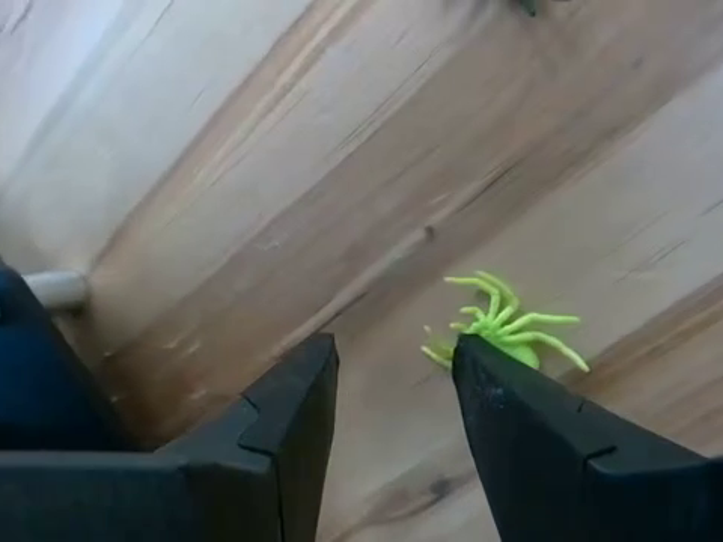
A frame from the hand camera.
[INFO] camera depth of the surface at (549, 363) (millimetres): 98
[INFO] the yellow-green spider @ (502, 325) depth value (millimetres): 100
[INFO] the surface at (380, 444) depth from viewpoint (millimetres): 113
[INFO] the surface at (556, 422) range from camera (millimetres): 66
[INFO] depth at the surface at (451, 166) (millimetres): 98
[INFO] the surface at (666, 200) to the yellow-green spider @ (502, 325) straight line (millimetres): 38
[INFO] dist the surface at (380, 444) to the surface at (556, 422) (millimetres): 55
[INFO] depth reading for the surface at (0, 402) (millimetres): 118
